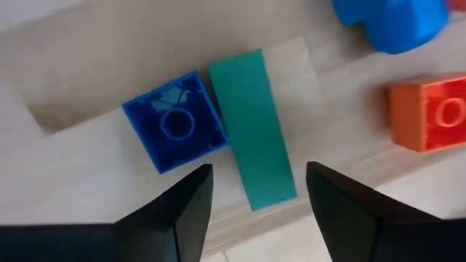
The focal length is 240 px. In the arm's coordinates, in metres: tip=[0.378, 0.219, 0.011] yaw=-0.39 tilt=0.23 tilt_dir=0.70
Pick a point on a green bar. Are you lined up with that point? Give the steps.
Green bar: pixel (250, 131)
Spot straight below the gripper: (256, 172)
Gap right in the picture ≈ -0.004 m
Gap up in the picture ≈ 0.020 m
Picture right, in the arm's axes = (cos(yaw), sin(yaw)) = (cos(-0.39), sin(-0.39)) = (0.925, -0.380)
Picture up, in the arm's axes = (-sin(yaw), cos(yaw)) = (0.380, 0.925)
Move = gap right * picture right + gap up * picture up = -0.004 * (0.925, -0.380) + 0.020 * (0.380, 0.925) = (0.004, 0.020) m
New position = tip + move = (0.378, 0.219) + (0.004, 0.020) = (0.382, 0.239) m
Distance to move = sqrt(0.004^2 + 0.020^2) = 0.02040 m
Lined up (within 0.02 m)? 0.02040 >= 0.02, so no
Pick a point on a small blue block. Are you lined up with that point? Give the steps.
Small blue block: pixel (175, 127)
Spot straight below the gripper: (256, 172)
Gap right in the picture ≈ -0.037 m
Gap up in the picture ≈ 0.021 m
Picture right, in the arm's axes = (cos(yaw), sin(yaw)) = (cos(-0.39), sin(-0.39)) = (0.925, -0.380)
Picture up, in the arm's axes = (-sin(yaw), cos(yaw)) = (0.380, 0.925)
Move = gap right * picture right + gap up * picture up = -0.037 * (0.925, -0.380) + 0.021 * (0.380, 0.925) = (-0.026, 0.033) m
New position = tip + move = (0.378, 0.219) + (-0.026, 0.033) = (0.352, 0.252) m
Distance to move = sqrt((-0.026)^2 + 0.033^2) = 0.042 m
Lined up (within 0.02 m)? 0.042 >= 0.02, so no
